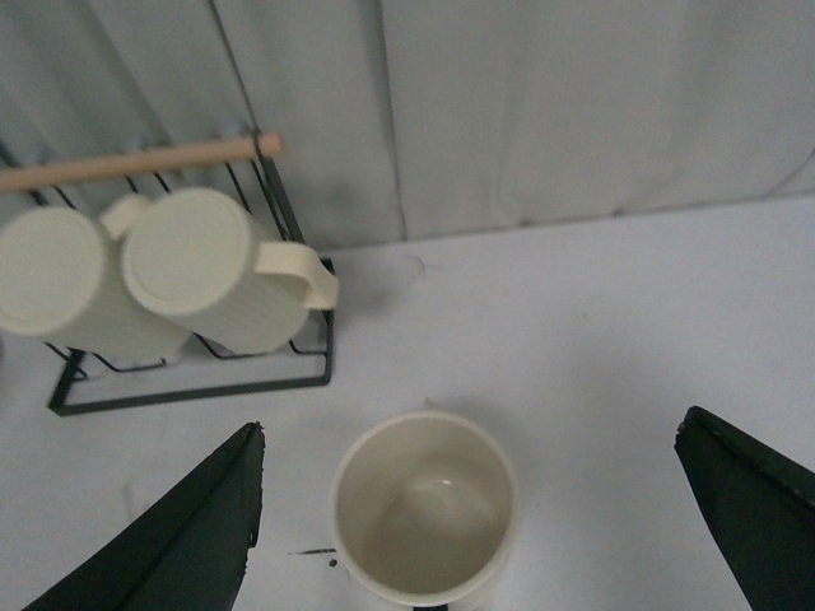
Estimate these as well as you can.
(1) Please estimate how far the cup at (425, 486) lies ahead of the gripper tips along its pointing axis. Answer in cm.
Solution: 15.7 cm
